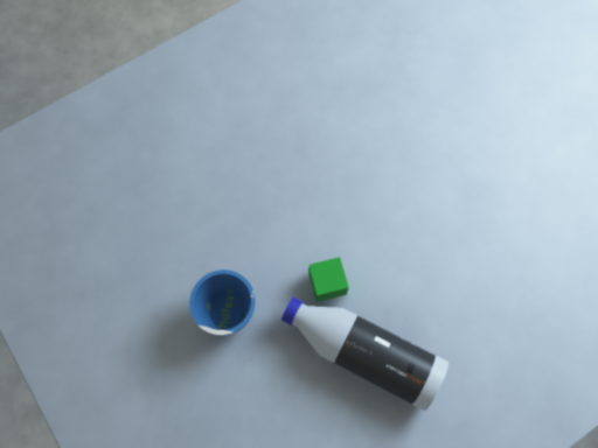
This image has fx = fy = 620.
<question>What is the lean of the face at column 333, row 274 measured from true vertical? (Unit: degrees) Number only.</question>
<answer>90</answer>
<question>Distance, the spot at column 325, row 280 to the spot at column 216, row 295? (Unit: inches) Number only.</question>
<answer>5</answer>
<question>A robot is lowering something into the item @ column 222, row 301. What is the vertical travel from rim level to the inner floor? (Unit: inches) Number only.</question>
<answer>2</answer>
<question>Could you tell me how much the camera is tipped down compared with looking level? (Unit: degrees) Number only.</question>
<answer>70</answer>
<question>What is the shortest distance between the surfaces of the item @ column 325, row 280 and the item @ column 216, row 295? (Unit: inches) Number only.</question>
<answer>3</answer>
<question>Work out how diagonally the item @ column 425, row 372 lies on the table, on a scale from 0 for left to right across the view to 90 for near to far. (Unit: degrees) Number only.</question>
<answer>28</answer>
